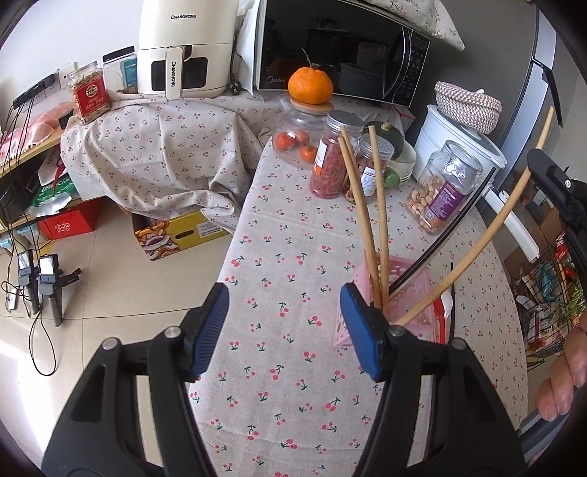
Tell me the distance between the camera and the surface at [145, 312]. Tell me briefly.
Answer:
Roughly 506 millimeters from the viewpoint.
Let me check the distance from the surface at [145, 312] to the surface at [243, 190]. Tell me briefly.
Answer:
Best guess: 437 millimeters.
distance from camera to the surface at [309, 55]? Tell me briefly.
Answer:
370 millimeters, roughly.
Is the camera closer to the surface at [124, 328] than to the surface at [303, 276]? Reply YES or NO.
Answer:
NO
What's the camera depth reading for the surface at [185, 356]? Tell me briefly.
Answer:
Depth: 66 millimeters.
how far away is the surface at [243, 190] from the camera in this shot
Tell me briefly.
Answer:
The depth is 588 millimeters.
